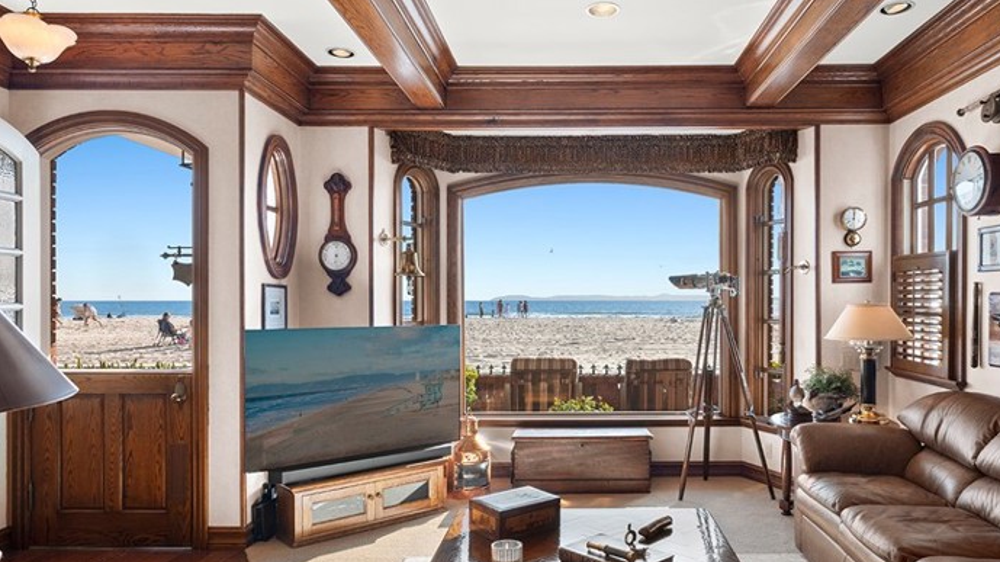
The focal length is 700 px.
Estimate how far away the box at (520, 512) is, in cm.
296.8
